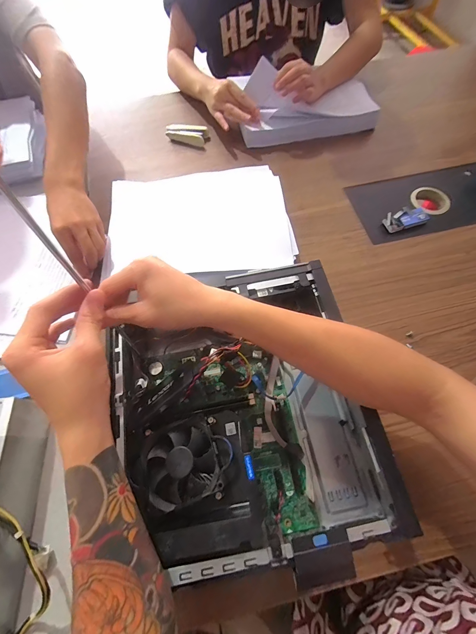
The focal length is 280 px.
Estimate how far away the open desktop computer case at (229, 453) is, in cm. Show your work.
Endpoints: (193, 274), (312, 589)
Physical size ≈ 42.1 cm
Size in pixels = √((312 − 193)² + (589 − 274)²) = 337 px
Depth = focal length × physical size / size in pixels = 280 × 42.1 / 337 = 35.0 cm
